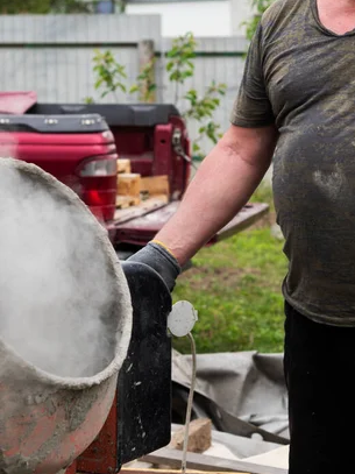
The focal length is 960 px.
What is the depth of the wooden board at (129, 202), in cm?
557.4
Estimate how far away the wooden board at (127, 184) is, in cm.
576.0
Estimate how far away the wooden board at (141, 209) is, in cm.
539.1
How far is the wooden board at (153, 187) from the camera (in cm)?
600.8
